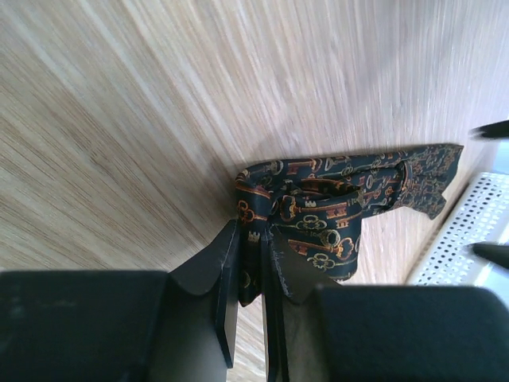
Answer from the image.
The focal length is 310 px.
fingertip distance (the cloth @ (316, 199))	40 mm.
